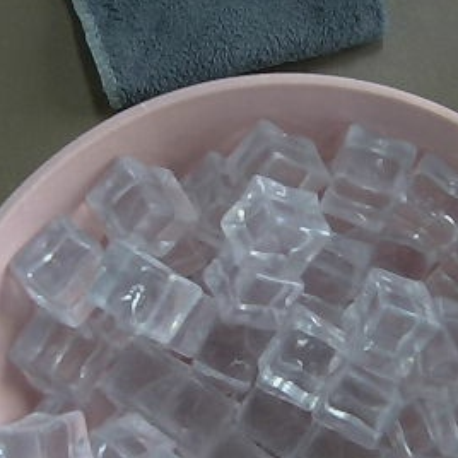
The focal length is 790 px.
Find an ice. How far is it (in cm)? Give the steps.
Pixel: (55, 267)
Endpoints: (36, 303), (91, 238)
Span in pixels = sqrt((91 - 36)**2 + (303 - 238)**2) = 85 px
Real span ~ 2.5 cm
Distance = focal length * real span / span in pixels = 790 * 2.5 / 85 = 23.2 cm
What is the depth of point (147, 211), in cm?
24.3
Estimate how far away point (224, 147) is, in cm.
25.2
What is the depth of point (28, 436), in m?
0.232
